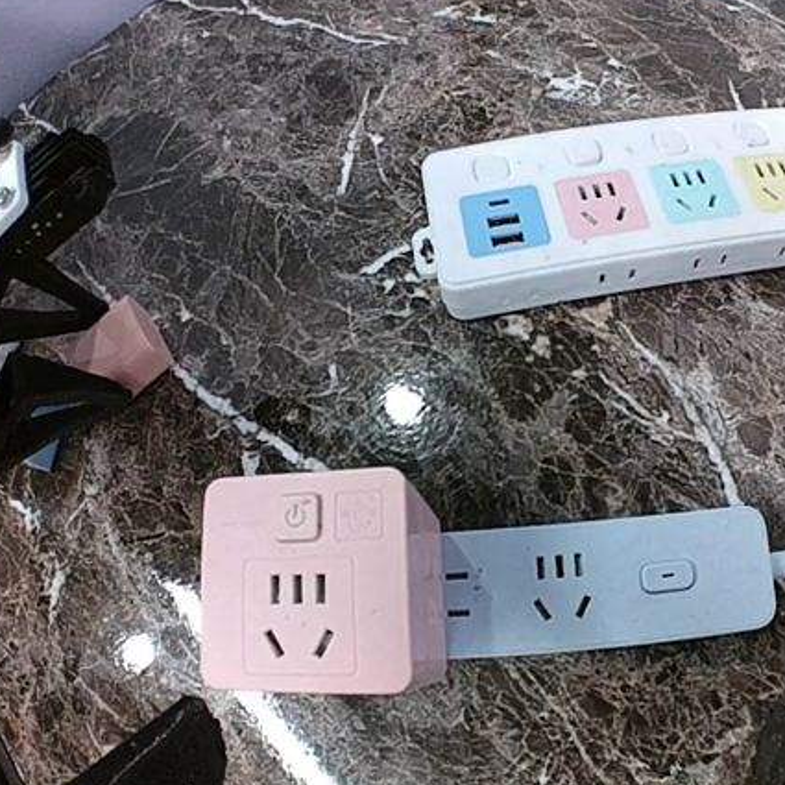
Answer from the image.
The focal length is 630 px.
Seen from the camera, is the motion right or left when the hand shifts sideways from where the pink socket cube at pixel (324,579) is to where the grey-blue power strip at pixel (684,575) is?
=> right
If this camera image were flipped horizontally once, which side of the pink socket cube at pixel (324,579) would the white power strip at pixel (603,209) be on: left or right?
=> left
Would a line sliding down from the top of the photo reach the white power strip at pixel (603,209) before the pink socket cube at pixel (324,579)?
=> yes
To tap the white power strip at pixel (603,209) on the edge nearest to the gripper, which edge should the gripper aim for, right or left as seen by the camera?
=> left
